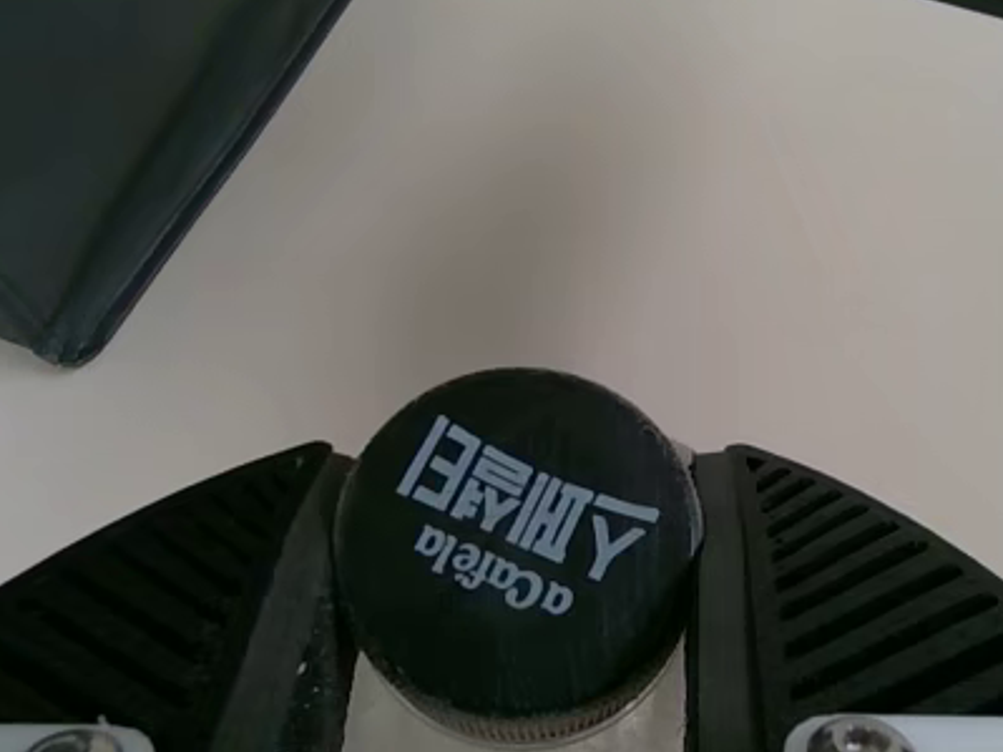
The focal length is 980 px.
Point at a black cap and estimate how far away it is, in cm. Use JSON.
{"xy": [521, 519], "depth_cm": 10.5}
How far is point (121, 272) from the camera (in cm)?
33.3
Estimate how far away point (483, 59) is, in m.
0.390
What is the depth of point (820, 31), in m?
0.397
